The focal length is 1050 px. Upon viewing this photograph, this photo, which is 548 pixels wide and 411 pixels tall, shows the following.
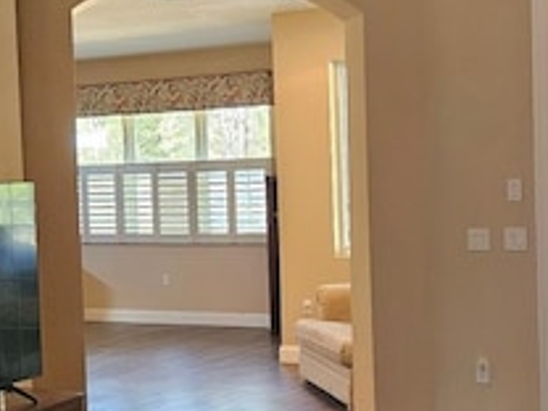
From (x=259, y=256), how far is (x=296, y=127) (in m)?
1.91

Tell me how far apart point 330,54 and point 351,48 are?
276cm

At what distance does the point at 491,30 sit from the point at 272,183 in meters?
4.15

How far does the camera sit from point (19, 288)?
3.91m

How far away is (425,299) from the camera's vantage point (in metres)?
5.18

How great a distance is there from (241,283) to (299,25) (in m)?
2.82

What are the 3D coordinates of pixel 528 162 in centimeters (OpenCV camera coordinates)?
(120, -21, 491)

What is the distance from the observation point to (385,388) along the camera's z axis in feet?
16.9

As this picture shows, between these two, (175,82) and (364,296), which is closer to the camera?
(364,296)

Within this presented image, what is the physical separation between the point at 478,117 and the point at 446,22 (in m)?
0.49

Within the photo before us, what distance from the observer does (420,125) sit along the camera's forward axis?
5.14 metres

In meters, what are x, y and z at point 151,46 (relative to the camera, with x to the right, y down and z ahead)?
(-1.12, -1.46, 9.65)

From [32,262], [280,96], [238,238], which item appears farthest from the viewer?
[238,238]

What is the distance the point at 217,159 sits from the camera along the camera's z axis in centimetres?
989

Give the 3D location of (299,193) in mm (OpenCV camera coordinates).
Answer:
(200, -93, 8202)

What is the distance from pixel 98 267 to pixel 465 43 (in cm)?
636

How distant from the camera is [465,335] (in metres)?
5.12

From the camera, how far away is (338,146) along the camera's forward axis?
8100 millimetres

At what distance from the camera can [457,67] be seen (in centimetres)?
508

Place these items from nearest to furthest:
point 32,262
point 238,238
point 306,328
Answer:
point 32,262 < point 306,328 < point 238,238

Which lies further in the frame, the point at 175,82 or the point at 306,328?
the point at 175,82

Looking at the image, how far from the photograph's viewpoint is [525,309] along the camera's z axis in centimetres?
496

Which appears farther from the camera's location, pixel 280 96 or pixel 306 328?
pixel 280 96
